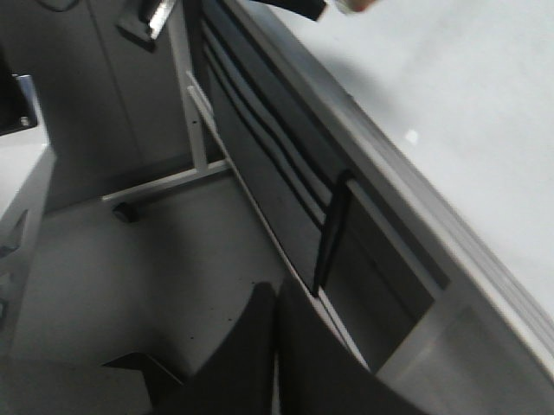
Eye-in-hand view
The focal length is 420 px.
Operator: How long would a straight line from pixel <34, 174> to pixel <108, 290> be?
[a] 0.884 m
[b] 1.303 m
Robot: a
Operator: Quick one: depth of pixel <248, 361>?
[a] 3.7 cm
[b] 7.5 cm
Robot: b
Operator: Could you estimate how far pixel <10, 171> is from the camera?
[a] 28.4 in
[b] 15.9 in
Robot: b
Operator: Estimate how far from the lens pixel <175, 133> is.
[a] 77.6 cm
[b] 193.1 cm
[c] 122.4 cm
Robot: c
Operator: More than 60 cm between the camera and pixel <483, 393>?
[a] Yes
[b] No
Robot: b
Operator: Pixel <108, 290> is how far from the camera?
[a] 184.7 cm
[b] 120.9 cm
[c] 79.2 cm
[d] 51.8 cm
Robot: b
